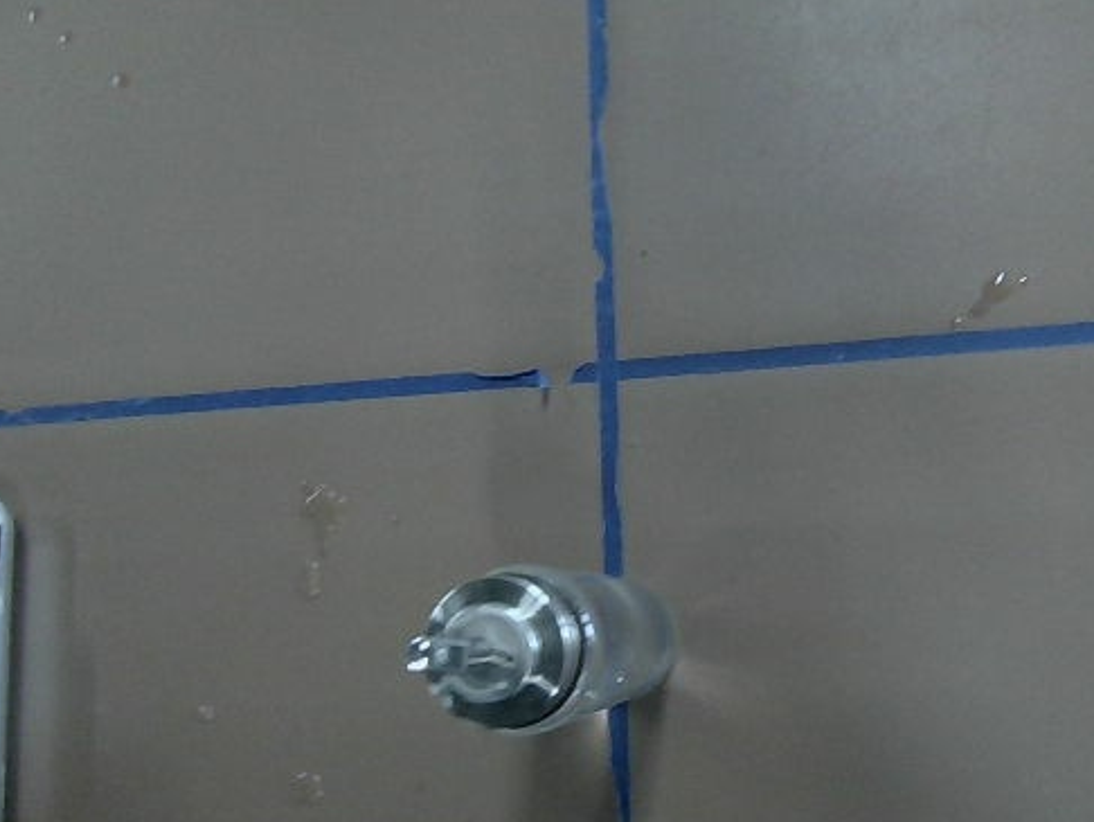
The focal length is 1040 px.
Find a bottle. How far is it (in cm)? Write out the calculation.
Pixel: (536, 649)
Edges: (509, 567), (568, 721)
Size in pixels = √((568 - 509)² + (721 - 567)²) = 165 px
Physical size ≈ 5.7 cm
Depth = focal length × physical size / size in pixels = 1040 × 5.7 / 165 = 35.9 cm
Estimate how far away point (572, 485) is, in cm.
51.4
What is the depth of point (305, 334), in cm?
54.7
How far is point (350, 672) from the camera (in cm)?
53.2
